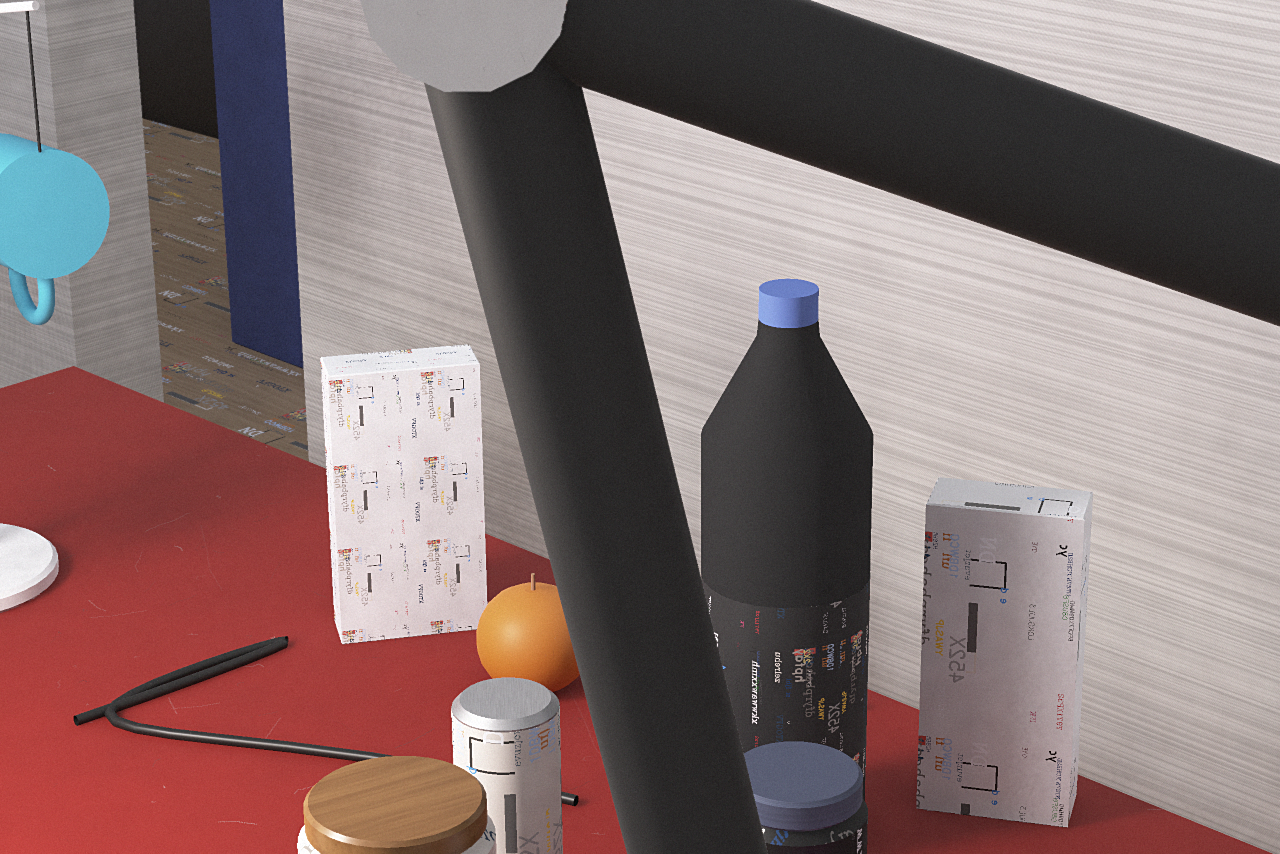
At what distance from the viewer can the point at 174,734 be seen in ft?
5.295

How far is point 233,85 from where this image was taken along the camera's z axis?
4.050m

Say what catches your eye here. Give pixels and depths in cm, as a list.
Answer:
- bottle (790,534): 139.9 cm

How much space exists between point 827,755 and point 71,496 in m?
0.830

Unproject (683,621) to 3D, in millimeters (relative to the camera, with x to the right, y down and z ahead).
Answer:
(15, 68, 975)

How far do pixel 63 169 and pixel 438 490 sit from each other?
29.5 centimetres

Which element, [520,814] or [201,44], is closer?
[520,814]

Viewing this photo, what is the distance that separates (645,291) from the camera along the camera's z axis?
206.4cm

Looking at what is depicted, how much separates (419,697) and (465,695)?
29.6cm

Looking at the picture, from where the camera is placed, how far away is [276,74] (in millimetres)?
3971

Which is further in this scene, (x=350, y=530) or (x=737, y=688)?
(x=350, y=530)

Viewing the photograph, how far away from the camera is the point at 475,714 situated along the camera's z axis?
4.444 feet

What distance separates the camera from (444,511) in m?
1.715

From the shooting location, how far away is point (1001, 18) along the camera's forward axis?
176.4cm

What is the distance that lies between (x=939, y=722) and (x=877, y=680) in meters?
0.493

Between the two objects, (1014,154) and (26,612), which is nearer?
(1014,154)

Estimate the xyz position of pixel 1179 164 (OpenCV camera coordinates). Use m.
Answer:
(0.176, -0.086, 0.912)

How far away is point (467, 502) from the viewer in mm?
1717
